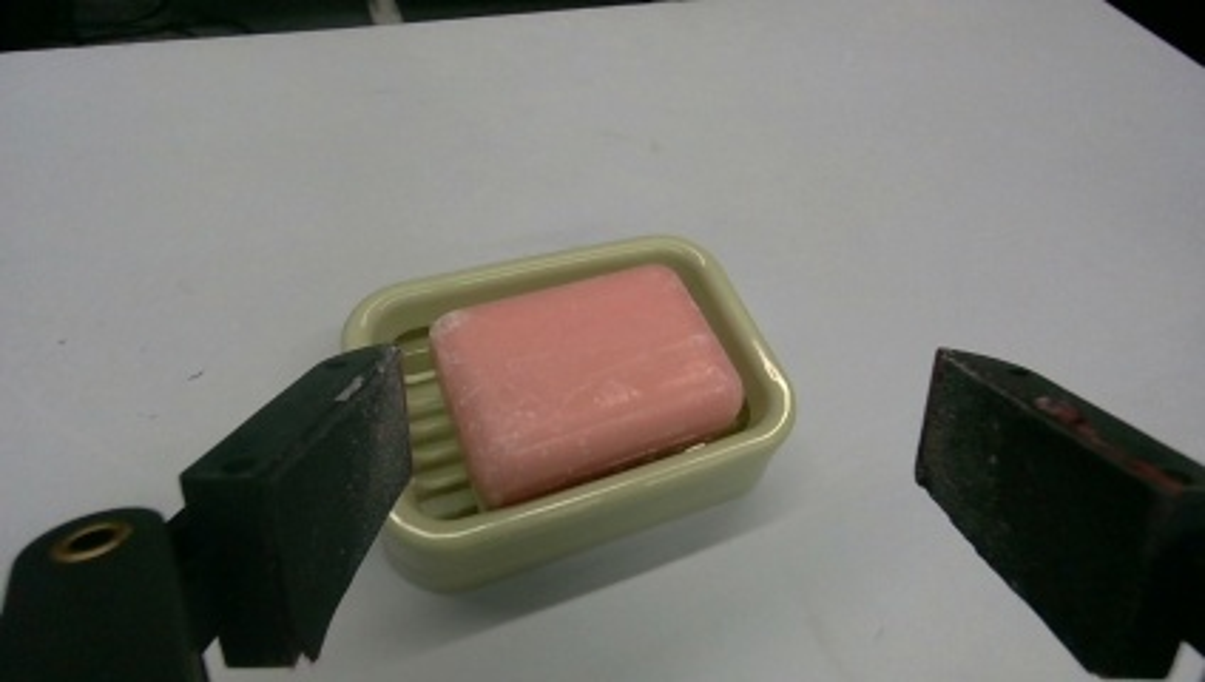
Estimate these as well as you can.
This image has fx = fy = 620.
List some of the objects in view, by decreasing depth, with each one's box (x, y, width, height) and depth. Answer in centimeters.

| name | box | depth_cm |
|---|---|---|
| pink soap bar | [429, 264, 316, 245] | 15.8 |
| green soap dish | [344, 236, 452, 355] | 14.7 |

